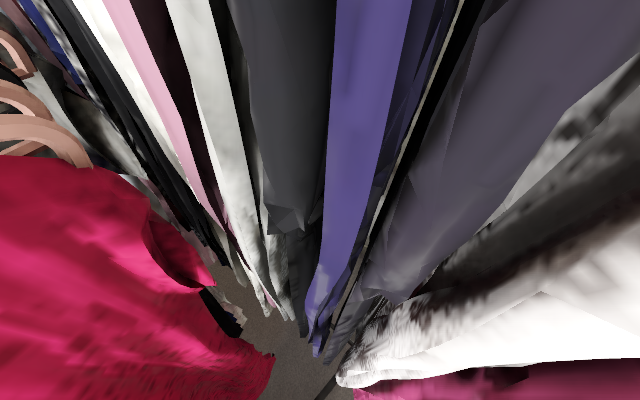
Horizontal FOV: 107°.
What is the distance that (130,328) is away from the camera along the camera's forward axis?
172mm

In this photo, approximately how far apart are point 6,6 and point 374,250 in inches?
20.72

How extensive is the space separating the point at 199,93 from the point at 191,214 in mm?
226

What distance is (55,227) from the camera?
0.11 metres

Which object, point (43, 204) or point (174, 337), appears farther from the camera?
point (174, 337)

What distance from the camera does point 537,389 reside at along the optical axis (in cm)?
7.4

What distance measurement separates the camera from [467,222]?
0.05 metres

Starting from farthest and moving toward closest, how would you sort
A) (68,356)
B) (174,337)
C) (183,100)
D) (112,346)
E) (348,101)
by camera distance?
(174,337), (112,346), (68,356), (183,100), (348,101)

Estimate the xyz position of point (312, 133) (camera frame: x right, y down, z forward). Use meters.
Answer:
(-0.003, -0.023, 0.082)

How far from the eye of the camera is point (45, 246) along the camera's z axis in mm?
109

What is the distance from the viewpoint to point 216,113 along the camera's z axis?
0.09 meters

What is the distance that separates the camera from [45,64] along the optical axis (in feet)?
0.71

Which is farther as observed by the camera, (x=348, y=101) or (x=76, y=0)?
(x=76, y=0)

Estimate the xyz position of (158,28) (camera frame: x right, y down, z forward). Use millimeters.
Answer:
(-61, -65, 90)

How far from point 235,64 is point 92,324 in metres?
0.17

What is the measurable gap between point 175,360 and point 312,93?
0.32 metres

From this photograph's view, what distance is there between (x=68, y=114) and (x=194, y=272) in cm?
22.1

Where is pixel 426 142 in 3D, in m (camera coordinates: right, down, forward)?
(0.023, -0.012, 0.052)

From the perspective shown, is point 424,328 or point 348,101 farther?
point 424,328

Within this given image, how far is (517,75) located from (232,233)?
20.7cm

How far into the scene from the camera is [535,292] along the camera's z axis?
50 millimetres

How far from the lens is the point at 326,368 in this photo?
103.0 cm

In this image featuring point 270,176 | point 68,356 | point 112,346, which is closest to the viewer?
point 270,176
